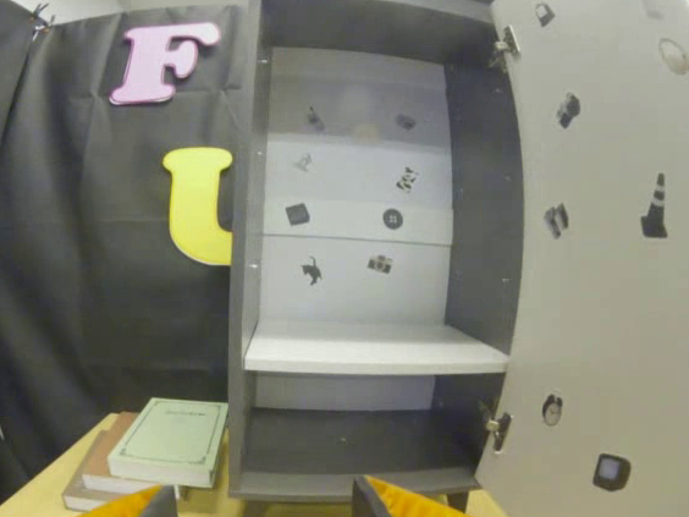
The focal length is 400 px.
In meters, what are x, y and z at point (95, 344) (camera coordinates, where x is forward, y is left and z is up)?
(0.792, 0.603, -0.232)

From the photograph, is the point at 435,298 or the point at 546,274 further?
the point at 435,298

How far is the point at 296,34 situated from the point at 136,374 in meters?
0.946

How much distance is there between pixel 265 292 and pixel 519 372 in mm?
470

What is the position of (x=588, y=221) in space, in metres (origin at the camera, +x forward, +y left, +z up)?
(0.362, -0.266, 0.051)

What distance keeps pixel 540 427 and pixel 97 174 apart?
1.069 meters

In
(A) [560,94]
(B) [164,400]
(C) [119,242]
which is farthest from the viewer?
(C) [119,242]

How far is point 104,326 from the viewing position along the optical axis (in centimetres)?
79.9

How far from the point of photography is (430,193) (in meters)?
0.771

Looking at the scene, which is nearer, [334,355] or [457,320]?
[334,355]

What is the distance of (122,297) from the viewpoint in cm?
81.0

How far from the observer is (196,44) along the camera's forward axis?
36.65 inches

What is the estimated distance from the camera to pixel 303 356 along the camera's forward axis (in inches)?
18.31

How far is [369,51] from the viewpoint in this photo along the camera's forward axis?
75.1 centimetres

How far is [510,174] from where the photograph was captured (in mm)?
543

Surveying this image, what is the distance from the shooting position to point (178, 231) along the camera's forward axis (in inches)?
33.17

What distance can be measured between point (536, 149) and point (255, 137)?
1.216 ft

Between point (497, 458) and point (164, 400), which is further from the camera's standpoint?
point (164, 400)

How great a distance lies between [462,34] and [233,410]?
2.620 feet

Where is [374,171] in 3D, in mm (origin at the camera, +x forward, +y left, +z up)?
(756, -63, 194)

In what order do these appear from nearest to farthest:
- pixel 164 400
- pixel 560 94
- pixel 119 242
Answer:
pixel 560 94 < pixel 164 400 < pixel 119 242

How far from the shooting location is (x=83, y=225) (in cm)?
80.3

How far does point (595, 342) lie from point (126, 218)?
943 mm
